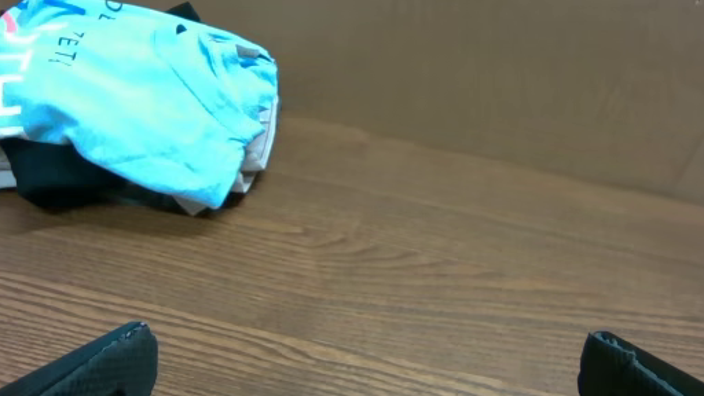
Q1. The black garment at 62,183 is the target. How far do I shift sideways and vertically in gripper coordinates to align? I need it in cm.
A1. Left by 22.7 centimetres, down by 6.6 centimetres.

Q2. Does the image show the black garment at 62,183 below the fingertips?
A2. No.

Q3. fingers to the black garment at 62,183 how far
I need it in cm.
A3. Around 32.5 centimetres.

